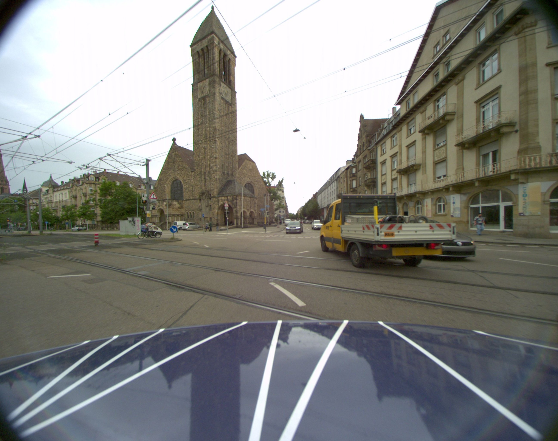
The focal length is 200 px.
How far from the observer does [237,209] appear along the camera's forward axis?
38.9 m

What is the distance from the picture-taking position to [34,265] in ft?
26.2

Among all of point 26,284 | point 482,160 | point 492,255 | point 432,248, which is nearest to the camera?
point 432,248

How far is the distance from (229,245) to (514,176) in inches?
787

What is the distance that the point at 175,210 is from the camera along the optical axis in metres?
44.0

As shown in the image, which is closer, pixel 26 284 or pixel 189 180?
pixel 26 284

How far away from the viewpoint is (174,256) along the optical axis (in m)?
9.05

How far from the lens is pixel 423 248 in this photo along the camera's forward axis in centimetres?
465

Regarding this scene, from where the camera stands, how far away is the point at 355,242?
5705mm

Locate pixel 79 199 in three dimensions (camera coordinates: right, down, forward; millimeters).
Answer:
(-74758, -8569, 73071)

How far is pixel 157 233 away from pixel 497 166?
2970 centimetres

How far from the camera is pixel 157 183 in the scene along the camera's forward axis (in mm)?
50937

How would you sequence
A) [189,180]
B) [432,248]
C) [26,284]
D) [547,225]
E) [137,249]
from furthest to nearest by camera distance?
[189,180] > [547,225] > [137,249] > [26,284] > [432,248]

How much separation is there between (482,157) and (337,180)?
50.5 metres

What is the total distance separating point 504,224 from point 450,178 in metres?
6.31

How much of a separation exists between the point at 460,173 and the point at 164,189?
183 feet

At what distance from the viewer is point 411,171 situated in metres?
26.3

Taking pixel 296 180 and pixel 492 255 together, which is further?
pixel 296 180

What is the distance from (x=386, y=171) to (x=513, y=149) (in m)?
19.7

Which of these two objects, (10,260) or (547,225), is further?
(547,225)

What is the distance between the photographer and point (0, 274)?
6.64m

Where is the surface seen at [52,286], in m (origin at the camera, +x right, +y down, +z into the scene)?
(-6.02, 1.69, 5.17)

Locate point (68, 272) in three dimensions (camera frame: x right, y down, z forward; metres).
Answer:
(-7.18, 1.69, 6.65)
